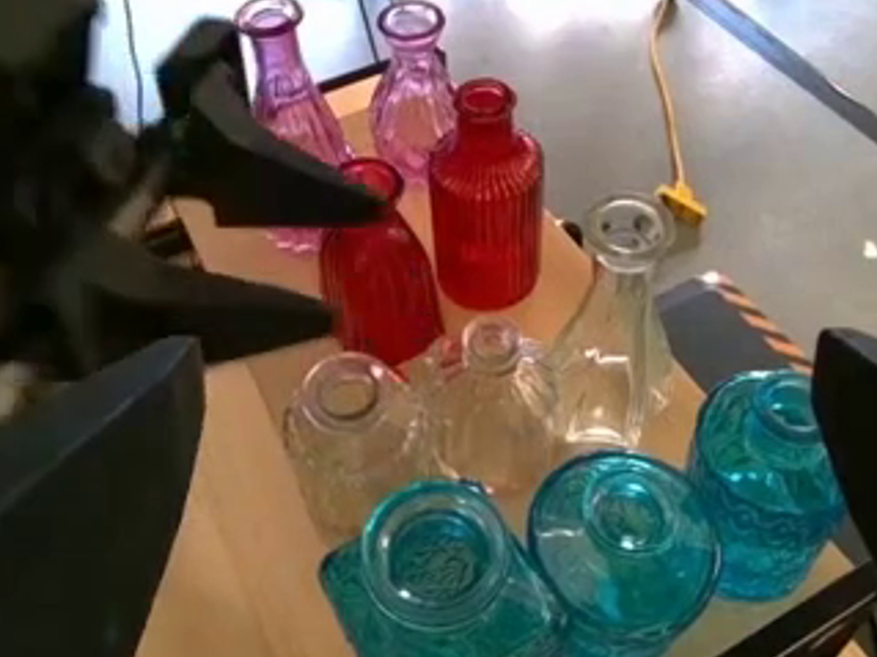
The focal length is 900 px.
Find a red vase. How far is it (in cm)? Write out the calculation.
Position in the image: (485, 163)
Edges: (433, 195), (540, 195)
Span in pixels = 540 - 433 = 107 px
Physical span ≈ 5.3 cm
Depth = focal length * physical span / span in pixels = 900 * 5.3 / 107 = 44.6 cm
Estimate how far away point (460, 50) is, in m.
2.333
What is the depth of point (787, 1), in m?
2.397
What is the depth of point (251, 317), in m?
0.259
